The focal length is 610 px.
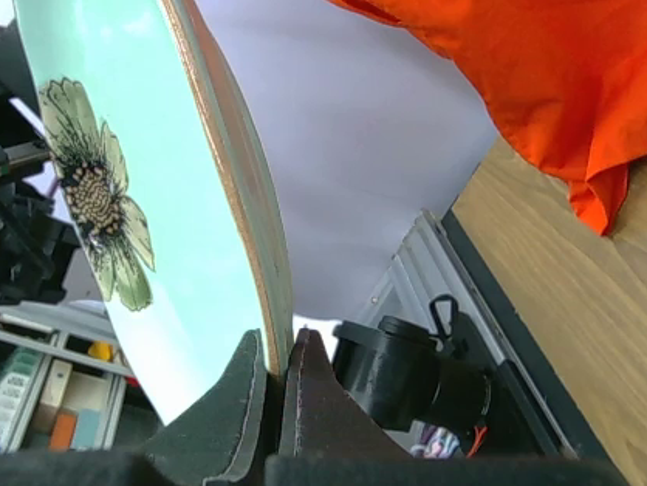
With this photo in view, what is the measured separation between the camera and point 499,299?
1.910ft

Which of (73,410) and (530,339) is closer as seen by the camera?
(530,339)

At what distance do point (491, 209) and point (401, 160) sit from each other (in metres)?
0.14

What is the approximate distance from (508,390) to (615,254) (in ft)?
0.47

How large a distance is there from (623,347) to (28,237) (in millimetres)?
415

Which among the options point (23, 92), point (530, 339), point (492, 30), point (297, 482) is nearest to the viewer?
point (297, 482)

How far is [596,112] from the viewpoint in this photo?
488mm

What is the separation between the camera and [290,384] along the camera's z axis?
105mm

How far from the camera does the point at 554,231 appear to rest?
21.34 inches

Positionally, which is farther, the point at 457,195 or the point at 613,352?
the point at 457,195

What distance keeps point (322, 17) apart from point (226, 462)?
2.067 ft

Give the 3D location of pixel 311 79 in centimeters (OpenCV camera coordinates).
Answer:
(-1.3, -18.0, 67.6)

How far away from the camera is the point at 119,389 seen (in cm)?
255.0

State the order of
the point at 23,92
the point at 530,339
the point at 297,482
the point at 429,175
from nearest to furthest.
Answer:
the point at 297,482 → the point at 23,92 → the point at 530,339 → the point at 429,175

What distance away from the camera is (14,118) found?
337mm

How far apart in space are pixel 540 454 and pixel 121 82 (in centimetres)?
40.7

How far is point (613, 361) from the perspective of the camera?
435mm

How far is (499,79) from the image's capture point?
458 mm

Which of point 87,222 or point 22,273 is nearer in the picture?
point 87,222

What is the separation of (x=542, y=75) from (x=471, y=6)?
3.13 inches

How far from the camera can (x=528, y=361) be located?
516 millimetres

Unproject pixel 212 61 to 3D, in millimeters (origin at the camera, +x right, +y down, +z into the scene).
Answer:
(-20, -32, 107)

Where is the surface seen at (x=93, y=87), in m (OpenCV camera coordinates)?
(-0.081, -0.055, 0.213)
